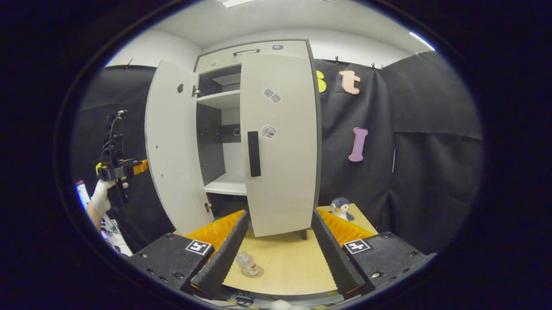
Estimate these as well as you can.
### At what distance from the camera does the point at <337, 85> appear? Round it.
88 cm

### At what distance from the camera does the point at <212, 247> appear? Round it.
7 cm

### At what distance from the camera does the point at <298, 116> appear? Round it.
43 cm

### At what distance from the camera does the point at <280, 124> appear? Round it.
43 cm

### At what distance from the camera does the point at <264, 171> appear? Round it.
45 cm

